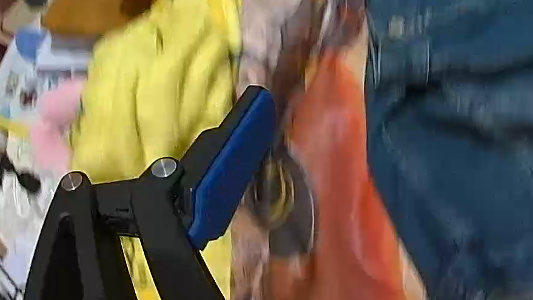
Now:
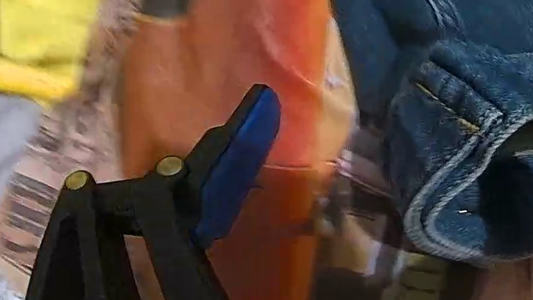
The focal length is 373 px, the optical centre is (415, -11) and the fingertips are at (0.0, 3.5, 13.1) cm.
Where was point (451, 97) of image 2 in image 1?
[463, 286]
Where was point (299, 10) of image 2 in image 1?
[377, 243]
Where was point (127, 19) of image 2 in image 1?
[259, 257]
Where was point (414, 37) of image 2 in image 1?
[446, 251]
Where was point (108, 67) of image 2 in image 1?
[255, 288]
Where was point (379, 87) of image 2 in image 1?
[434, 281]
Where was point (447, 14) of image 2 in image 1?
[466, 229]
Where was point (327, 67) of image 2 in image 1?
[403, 273]
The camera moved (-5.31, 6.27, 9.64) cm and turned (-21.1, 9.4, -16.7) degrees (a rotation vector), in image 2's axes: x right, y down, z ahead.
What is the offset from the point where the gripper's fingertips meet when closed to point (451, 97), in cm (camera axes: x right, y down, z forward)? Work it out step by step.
Same point in image 1: (463, 286)
Lens distortion: too large to triangulate
Depth by eye ≈ 10.6 cm
Right of the camera = (x - centre x) * depth / focal length = (451 - 415) * 10.6 / 373 = 1.0 cm
Down from the camera = (y - centre y) * depth / focal length = (97 - (-11)) * 10.6 / 373 = 3.1 cm
From the fingertips = (right, down, depth) - fingertips = (1.0, 3.1, 10.6) - (0.0, 3.5, 13.1) = (1.0, -0.4, -2.5) cm
Between the fingers? yes
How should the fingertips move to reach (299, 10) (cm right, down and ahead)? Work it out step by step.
Same point in image 1: (377, 243)
Lens distortion: too large to triangulate
Depth by eye ≈ 16.0 cm
Right of the camera ≈ -5.2 cm
Down from the camera ≈ 0.9 cm
From the fingertips = (right, down, depth) - fingertips = (-5.2, 0.9, 16.0) - (0.0, 3.5, 13.1) = (-5.2, -2.6, 2.9) cm
Between the fingers? no
